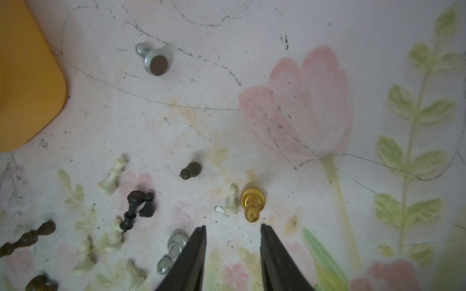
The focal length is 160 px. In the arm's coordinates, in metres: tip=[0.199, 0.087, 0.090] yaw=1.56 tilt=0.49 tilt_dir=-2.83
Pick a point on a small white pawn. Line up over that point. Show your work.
Small white pawn: pixel (232, 200)
Going straight down, the gripper lands at: (242, 195)
Error right in the image ≈ -0.011 m
Error up in the image ≈ -0.006 m
Image right, in the arm's axes = (cos(yaw), sin(yaw)) = (cos(1.56), sin(1.56)) = (0.011, 1.000)
Image up, in the arm's axes = (-sin(yaw), cos(yaw)) = (-1.000, 0.011)
Move = error right × image right + error up × image up = -0.011 × (0.011, 1.000) + (-0.006) × (-1.000, 0.011) = (0.006, -0.011) m
Goal = tip + move = (0.199, 0.087) + (0.006, -0.011) = (0.205, 0.076) m
Distance to move = √(0.006² + (-0.011)²) = 0.013 m
Lined up before the move (within 0.02 m)? 0.013 < 0.02, so yes
